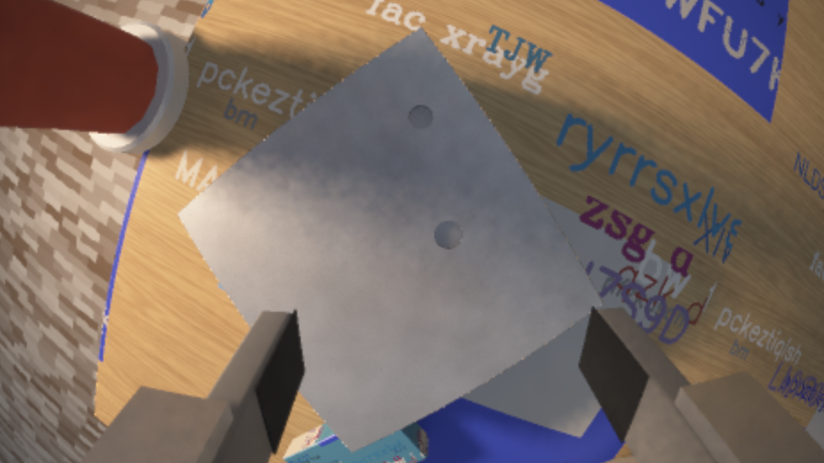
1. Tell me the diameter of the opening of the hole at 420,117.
0.4 inches
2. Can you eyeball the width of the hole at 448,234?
0.4 inches
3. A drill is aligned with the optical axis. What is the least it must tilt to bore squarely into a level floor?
8°
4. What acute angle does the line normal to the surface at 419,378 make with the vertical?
0°
